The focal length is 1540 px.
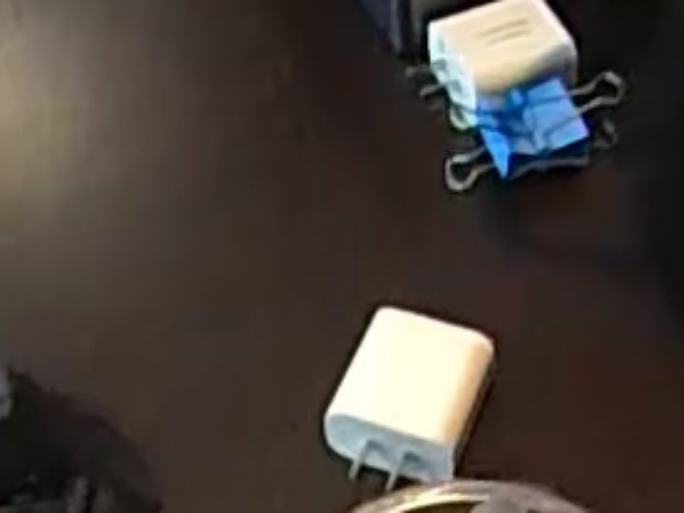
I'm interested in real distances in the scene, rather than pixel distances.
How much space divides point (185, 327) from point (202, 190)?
0.196 ft

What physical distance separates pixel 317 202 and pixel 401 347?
14.5 cm

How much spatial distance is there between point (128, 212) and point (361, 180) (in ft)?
0.35

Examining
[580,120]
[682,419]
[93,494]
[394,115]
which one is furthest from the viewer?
[394,115]

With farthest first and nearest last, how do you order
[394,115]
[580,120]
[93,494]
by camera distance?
[394,115] > [580,120] > [93,494]

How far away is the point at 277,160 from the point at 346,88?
43mm

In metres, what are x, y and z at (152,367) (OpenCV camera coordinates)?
(-0.080, 0.047, 0.653)

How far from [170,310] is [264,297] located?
4.3 cm

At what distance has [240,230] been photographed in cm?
65.6

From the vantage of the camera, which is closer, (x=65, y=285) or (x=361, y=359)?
(x=361, y=359)

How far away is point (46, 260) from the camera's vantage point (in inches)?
26.52

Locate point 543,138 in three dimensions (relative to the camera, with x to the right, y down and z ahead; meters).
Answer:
(0.075, -0.044, 0.572)

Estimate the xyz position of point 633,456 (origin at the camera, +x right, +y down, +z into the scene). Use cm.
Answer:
(9.5, 6.5, 49.9)

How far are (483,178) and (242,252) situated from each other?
121mm

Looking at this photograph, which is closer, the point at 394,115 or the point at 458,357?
the point at 458,357

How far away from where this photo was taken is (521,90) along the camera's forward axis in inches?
22.94

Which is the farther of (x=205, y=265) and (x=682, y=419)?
(x=205, y=265)

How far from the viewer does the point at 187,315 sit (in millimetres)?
657

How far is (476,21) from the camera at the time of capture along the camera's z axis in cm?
61.2

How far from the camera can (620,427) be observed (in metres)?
0.50

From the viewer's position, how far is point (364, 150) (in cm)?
64.4

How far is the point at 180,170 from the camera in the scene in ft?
2.21

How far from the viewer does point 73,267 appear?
2.205ft
